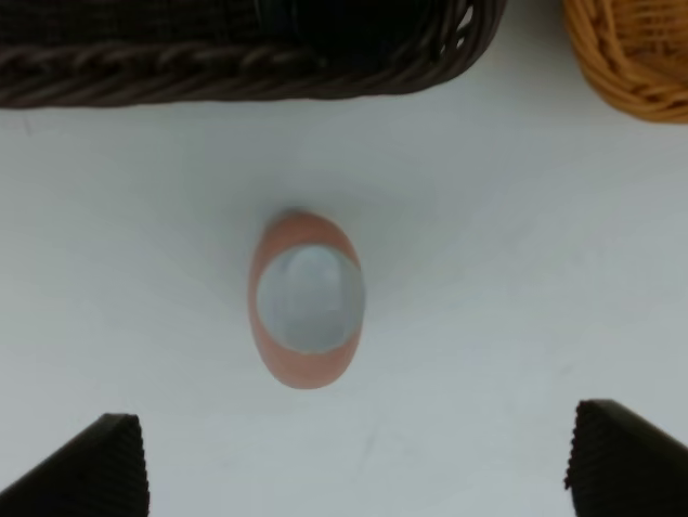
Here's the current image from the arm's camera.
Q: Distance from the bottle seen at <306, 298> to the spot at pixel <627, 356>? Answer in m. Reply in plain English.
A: The bottle seen at <306, 298> lies at a distance from the spot at pixel <627, 356> of about 0.185 metres.
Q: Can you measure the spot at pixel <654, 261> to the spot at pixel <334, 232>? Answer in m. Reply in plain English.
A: Measured point to point, the spot at pixel <654, 261> and the spot at pixel <334, 232> are 0.141 metres apart.
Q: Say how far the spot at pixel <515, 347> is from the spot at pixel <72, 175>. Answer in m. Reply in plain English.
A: Straight-line distance, the spot at pixel <515, 347> to the spot at pixel <72, 175>: 0.195 metres.
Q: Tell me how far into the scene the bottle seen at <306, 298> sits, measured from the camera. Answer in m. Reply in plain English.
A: In camera coordinates, the bottle seen at <306, 298> has a depth of 0.163 metres.
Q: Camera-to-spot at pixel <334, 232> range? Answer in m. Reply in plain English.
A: The depth of the spot at pixel <334, 232> is 0.266 metres.
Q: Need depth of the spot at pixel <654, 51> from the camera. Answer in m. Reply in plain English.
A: In camera coordinates, the spot at pixel <654, 51> has a depth of 0.274 metres.
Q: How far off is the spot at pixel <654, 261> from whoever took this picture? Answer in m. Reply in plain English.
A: The z-distance from the camera to the spot at pixel <654, 261> is 0.288 metres.
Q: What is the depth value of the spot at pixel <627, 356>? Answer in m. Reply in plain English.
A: From where the picture was taken, the spot at pixel <627, 356> is about 0.287 metres away.
